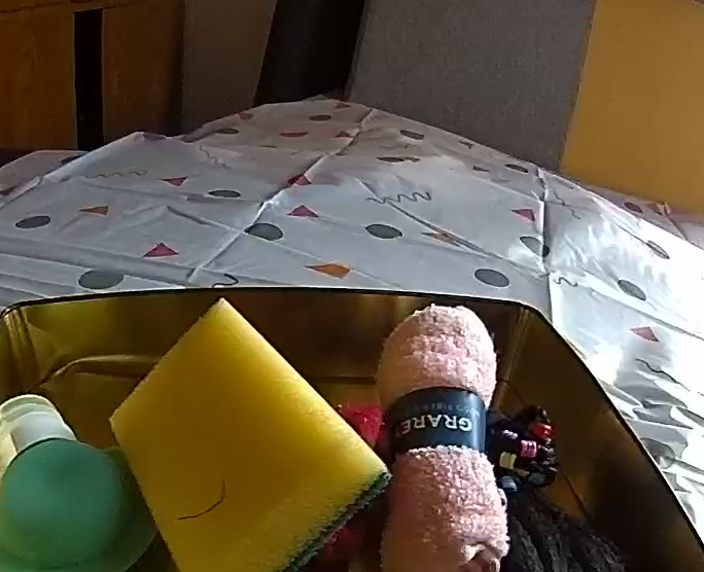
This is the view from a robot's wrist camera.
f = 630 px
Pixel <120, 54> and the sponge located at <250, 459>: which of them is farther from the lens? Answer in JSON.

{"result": "pixel <120, 54>"}

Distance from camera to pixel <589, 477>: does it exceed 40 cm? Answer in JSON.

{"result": false}

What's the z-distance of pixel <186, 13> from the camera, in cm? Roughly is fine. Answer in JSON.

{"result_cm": 140}

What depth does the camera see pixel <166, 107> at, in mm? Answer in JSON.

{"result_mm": 1415}

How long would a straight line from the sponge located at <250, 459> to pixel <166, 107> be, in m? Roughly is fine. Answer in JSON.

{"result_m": 1.38}

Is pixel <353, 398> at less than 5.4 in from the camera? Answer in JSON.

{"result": false}

